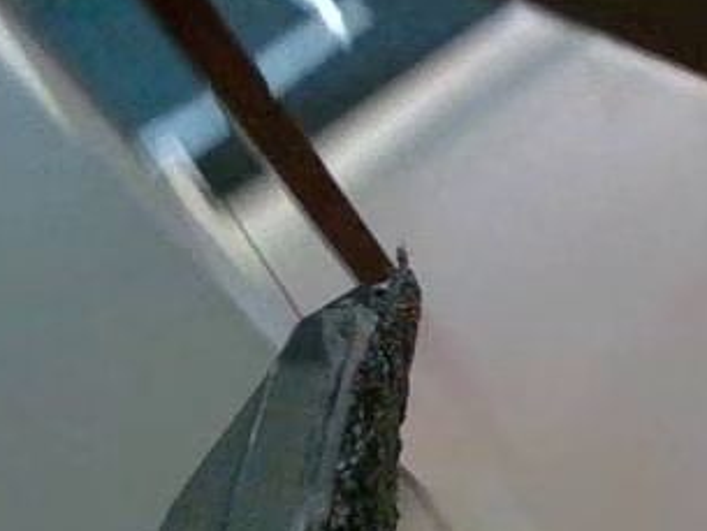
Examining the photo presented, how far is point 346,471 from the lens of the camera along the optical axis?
0.081 meters

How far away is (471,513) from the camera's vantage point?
2.984ft

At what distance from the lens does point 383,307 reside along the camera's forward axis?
10.0 cm

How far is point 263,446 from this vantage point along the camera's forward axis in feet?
0.269

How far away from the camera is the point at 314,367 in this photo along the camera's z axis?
0.089 metres

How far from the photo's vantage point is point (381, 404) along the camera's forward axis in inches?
3.58

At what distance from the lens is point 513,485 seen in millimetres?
908

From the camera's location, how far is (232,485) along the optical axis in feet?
0.259

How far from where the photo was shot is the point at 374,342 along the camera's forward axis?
0.309ft
